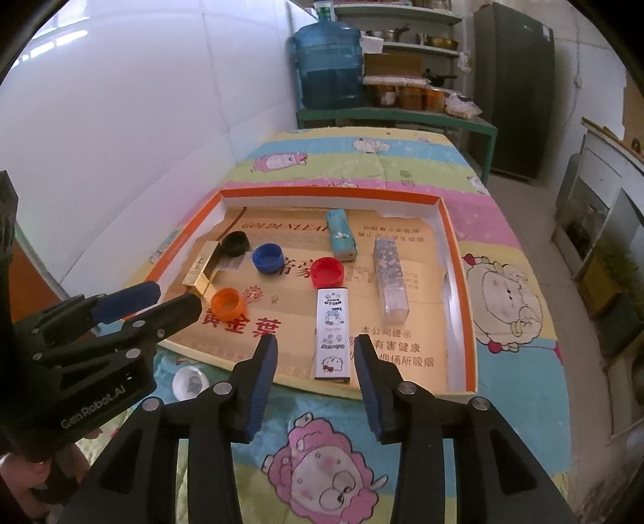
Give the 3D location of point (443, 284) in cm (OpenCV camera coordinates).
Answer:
(11.6, 0.8, 20.8)

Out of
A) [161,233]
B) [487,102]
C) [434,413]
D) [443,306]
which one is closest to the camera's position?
[434,413]

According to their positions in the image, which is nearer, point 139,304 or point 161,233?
point 139,304

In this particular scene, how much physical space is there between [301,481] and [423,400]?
0.368 ft

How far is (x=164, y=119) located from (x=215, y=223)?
20.3cm

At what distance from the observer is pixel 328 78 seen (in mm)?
740

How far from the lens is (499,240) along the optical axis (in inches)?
9.74

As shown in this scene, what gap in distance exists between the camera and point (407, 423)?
0.063 m

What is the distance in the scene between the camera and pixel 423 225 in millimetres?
267

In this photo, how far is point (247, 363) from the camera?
92 mm

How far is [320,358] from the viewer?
0.166 metres

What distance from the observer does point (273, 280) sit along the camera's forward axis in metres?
0.232

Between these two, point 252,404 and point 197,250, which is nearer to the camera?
point 252,404

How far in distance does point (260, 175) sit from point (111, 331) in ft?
1.142

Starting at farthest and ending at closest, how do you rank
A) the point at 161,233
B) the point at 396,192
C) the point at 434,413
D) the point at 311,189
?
1. the point at 161,233
2. the point at 311,189
3. the point at 396,192
4. the point at 434,413

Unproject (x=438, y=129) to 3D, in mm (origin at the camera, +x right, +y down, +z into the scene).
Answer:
(801, -963, 1293)

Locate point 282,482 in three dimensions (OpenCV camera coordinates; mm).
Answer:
(-22, 133, 118)

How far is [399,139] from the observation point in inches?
20.04

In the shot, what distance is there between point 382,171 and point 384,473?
1.332ft

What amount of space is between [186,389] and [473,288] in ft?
0.889

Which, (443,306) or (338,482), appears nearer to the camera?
(338,482)

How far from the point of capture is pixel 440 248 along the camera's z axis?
236mm

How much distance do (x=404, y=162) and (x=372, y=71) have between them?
0.706 meters
